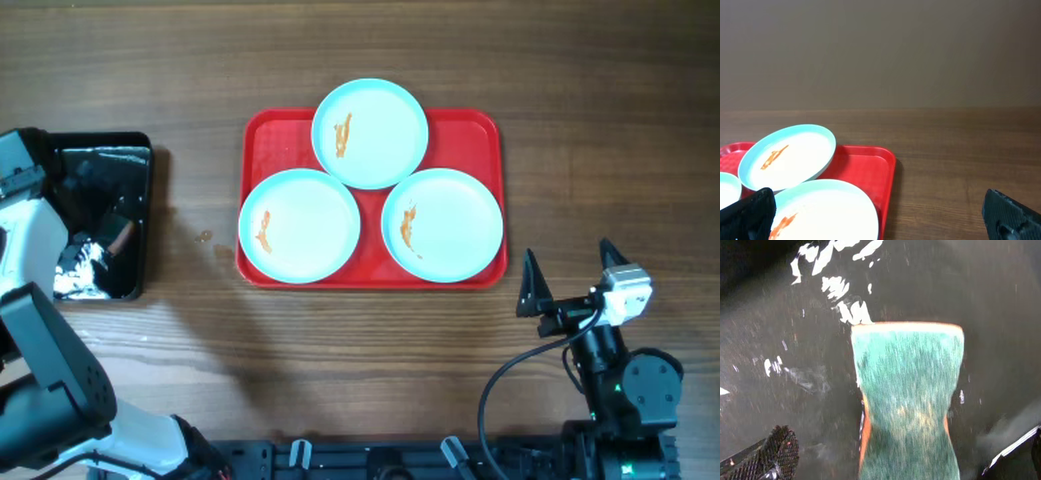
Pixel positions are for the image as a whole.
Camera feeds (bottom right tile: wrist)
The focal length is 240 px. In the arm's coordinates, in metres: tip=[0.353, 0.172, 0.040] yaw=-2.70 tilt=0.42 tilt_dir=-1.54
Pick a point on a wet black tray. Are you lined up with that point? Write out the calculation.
Wet black tray: at (1032, 313)
Where the gripper would land: (898, 409)
Error right in the picture ≈ 0.085 m
Error up in the picture ≈ 0.059 m
Picture right, in the arm's axes = (cos(yaw), sin(yaw)) = (cos(-2.70), sin(-2.70)) = (-0.904, -0.427)
Picture up, in the arm's axes = (-sin(yaw), cos(yaw)) = (0.427, -0.904)
Move = error right * picture right + error up * picture up = 0.085 * (-0.904, -0.427) + 0.059 * (0.427, -0.904) = (-0.052, -0.090) m
Goal = tip + move = (0.353, 0.172) + (-0.052, -0.090) = (0.301, 0.082) m
Distance to move = sqrt((-0.052)^2 + (-0.090)^2) = 0.104 m
Lined up (within 0.02 m)? 0.104 >= 0.02, so no
